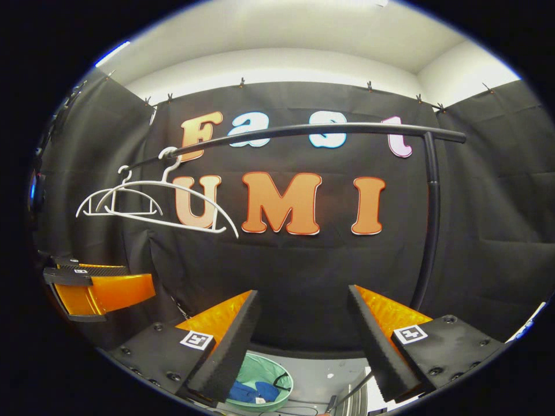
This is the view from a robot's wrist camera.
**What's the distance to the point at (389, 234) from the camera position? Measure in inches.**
30.4 inches

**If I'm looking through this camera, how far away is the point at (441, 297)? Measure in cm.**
66.3 centimeters

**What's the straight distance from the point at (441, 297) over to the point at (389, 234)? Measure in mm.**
663 millimeters

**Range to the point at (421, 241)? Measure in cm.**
74.9 centimeters

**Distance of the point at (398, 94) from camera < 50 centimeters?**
nope

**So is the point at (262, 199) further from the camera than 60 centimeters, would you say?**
yep

